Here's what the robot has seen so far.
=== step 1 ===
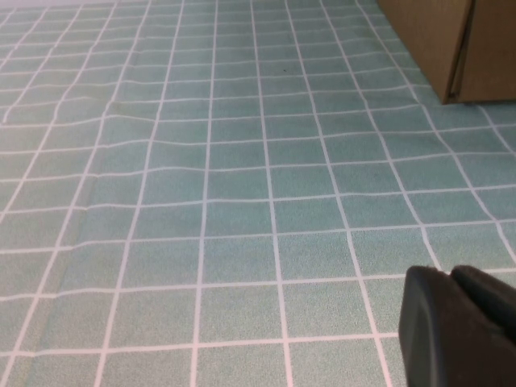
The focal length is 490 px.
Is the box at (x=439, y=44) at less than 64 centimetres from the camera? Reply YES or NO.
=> YES
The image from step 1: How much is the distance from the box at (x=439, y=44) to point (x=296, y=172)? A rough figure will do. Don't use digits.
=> eighteen centimetres
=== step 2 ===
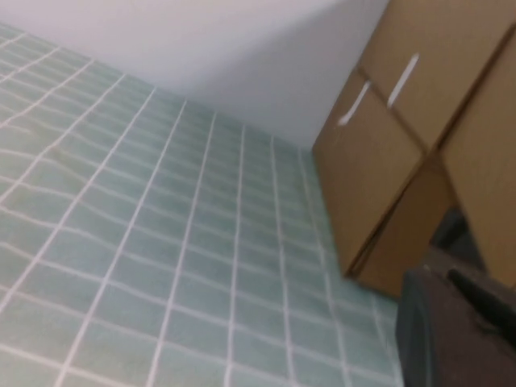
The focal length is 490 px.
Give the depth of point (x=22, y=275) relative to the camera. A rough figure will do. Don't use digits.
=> thirty centimetres
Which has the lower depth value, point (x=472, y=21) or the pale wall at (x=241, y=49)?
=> point (x=472, y=21)
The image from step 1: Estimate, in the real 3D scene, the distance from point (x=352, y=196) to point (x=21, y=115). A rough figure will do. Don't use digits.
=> thirty centimetres
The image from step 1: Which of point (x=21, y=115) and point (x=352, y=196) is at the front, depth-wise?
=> point (x=352, y=196)
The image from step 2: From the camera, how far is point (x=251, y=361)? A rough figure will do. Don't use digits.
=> thirty-two centimetres
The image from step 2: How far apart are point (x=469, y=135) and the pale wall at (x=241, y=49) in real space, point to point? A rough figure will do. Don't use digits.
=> thirty-eight centimetres
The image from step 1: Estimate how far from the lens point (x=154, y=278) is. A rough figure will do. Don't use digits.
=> twenty-eight centimetres
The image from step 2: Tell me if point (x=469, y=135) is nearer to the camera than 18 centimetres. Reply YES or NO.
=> NO
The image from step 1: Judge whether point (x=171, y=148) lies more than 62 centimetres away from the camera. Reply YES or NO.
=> NO
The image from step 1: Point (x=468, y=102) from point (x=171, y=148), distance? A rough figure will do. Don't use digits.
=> twenty-five centimetres
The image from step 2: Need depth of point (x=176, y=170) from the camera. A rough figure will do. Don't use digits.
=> fifty-one centimetres
